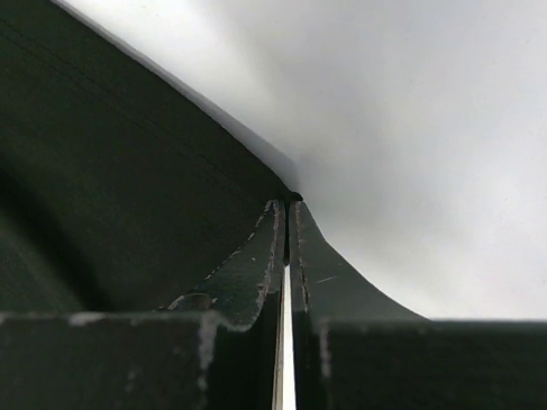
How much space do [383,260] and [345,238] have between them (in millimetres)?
17

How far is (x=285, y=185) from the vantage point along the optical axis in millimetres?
168

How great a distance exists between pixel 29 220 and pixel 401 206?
5.39 inches

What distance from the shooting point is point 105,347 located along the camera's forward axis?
31mm

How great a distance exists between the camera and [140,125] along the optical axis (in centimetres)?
15.3

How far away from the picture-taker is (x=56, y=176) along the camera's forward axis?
0.160 meters

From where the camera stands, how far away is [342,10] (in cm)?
14.2

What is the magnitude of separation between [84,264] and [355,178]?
10.8 cm

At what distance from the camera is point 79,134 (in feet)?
0.510

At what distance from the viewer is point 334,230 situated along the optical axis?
0.170 metres

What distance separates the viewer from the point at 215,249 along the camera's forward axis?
0.165 m

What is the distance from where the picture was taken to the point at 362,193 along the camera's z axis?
0.161m

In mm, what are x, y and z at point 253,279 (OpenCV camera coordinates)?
(-4, 14, 79)

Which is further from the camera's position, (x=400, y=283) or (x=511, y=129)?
(x=400, y=283)

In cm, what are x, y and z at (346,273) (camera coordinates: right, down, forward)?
(1.4, 1.3, 8.2)

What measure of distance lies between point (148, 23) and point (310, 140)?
2.86 inches

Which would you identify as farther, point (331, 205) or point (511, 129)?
point (331, 205)

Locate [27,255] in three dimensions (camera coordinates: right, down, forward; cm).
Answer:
(-9.3, 2.0, 16.8)
